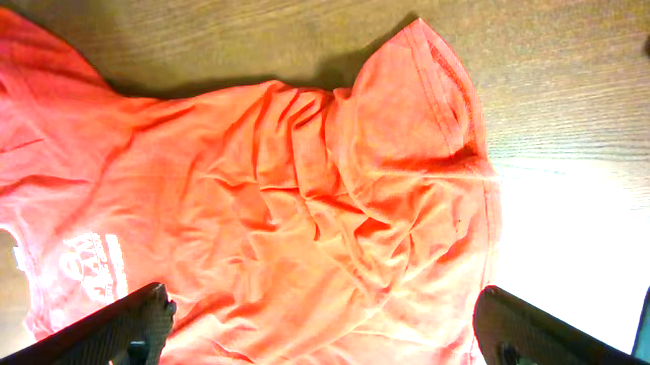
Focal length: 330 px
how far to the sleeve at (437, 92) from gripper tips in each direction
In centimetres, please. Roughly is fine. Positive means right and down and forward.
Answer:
9, -2, 21
